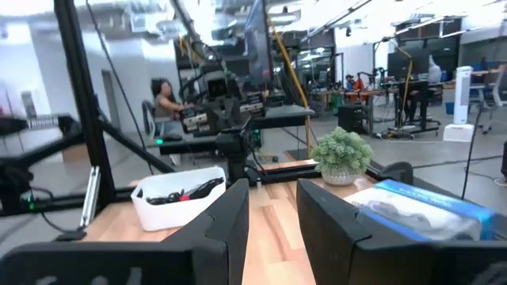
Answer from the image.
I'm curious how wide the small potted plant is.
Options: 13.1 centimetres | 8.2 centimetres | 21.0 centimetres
13.1 centimetres

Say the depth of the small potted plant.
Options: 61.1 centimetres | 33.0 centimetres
61.1 centimetres

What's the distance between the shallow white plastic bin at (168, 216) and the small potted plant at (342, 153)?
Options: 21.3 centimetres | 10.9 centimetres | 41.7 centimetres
41.7 centimetres

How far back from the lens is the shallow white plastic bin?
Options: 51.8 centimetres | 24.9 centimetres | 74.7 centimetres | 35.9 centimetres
51.8 centimetres

